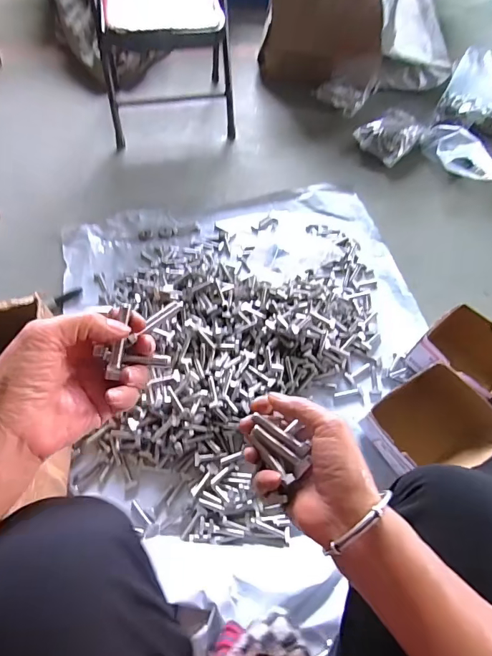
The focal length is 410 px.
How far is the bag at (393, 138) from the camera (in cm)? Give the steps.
Endpoints: (367, 153), (408, 112)
Physical span ≈ 15.5 cm
Span in pixels = sqrt((408 - 367)^2 + (153 - 112)^2) = 58 px
Distance = focal length * physical span / span in pixels = 410 * 15.5 / 58 = 109.6 cm
